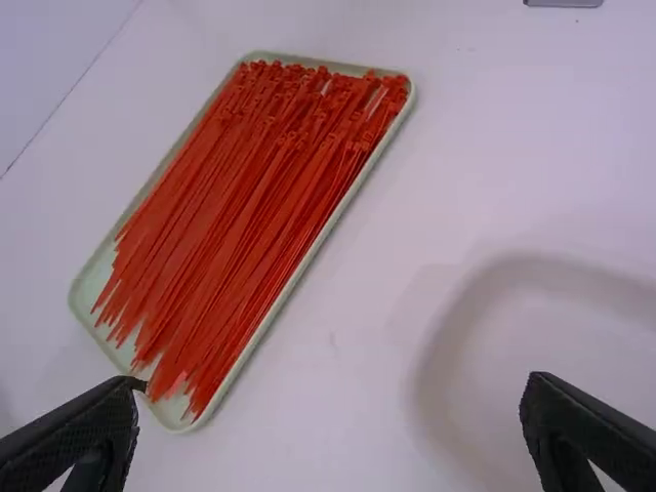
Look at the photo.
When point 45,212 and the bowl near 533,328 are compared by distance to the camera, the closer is the bowl near 533,328.
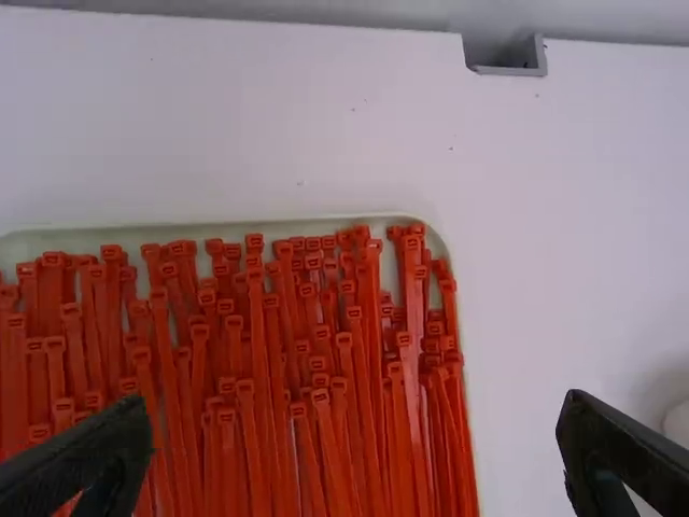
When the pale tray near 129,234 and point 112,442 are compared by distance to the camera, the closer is point 112,442.
